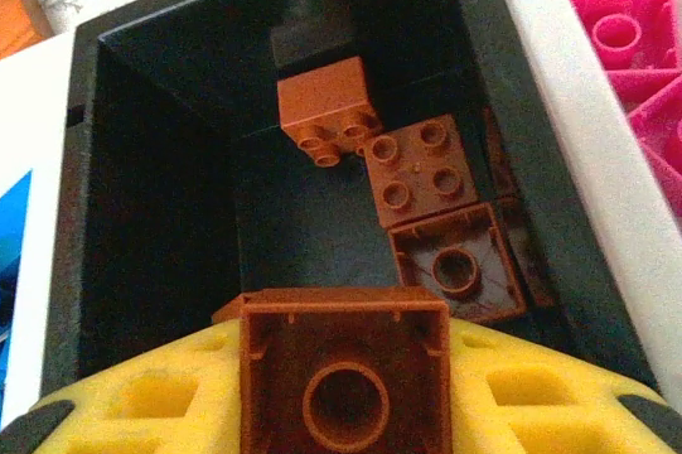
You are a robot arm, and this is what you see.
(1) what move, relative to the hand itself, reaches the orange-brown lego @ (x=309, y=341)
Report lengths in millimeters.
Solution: 6 millimeters left, 7 millimeters up, 6 millimeters back
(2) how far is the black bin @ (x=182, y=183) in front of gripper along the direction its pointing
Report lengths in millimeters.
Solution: 78 millimeters
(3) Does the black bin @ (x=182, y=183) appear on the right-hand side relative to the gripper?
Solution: no
